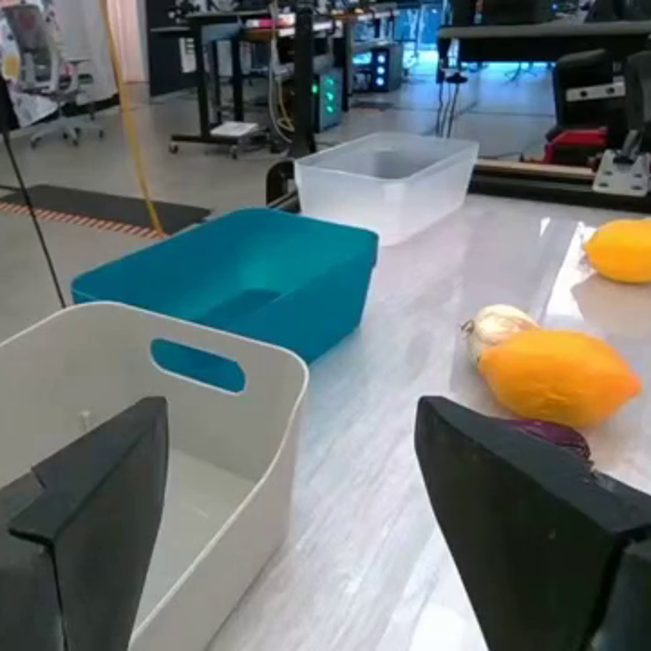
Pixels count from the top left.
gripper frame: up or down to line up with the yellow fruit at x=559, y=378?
down
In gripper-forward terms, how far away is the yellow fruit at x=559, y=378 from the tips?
about 0.181 metres
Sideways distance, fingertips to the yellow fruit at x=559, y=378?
right: 0.155 metres
